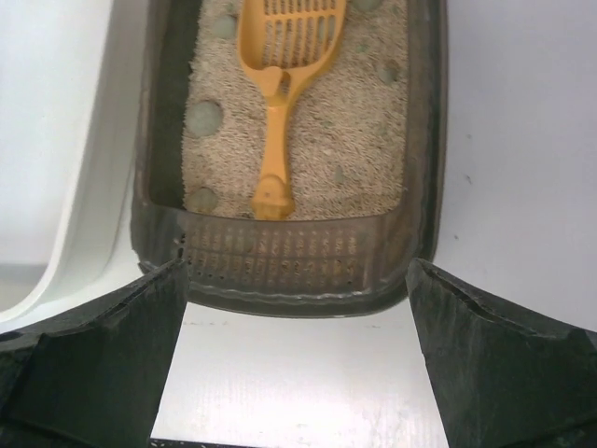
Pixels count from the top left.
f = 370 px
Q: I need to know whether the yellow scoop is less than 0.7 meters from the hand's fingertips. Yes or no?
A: yes
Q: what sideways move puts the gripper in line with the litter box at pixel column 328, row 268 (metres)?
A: From here, 0.022 meters to the right.
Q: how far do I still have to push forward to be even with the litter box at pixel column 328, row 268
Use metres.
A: 0.062 meters ahead.
